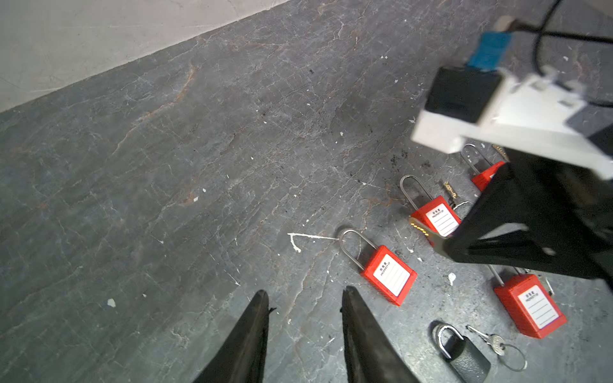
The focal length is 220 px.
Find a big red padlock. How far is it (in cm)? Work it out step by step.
Pixel: (535, 313)
Opposite edges: (506, 308), (541, 283)
Size in the image = √((541 - 506)² + (308 - 283)²) = 43 px
Physical size ≈ 4.3 cm
Depth = focal length × physical size / size in the image = 220 × 4.3 / 43 = 22.0 cm
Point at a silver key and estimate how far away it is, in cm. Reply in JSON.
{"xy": [492, 339], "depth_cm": 22.5}
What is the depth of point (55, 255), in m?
0.25
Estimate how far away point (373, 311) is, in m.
0.23
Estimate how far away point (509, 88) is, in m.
0.12
